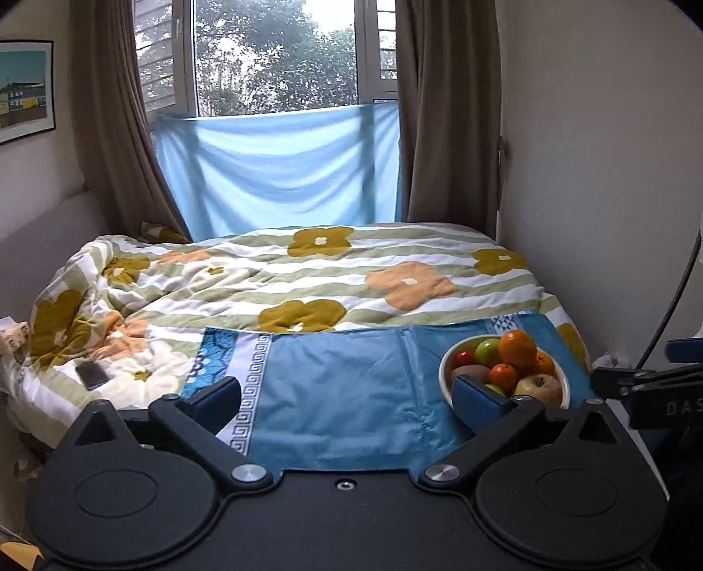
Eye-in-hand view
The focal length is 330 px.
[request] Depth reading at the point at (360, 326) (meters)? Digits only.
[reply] 0.89
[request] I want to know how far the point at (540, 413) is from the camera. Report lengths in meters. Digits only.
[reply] 0.08
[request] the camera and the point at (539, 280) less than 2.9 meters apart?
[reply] Yes
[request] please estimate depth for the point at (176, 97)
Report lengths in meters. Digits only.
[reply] 1.31
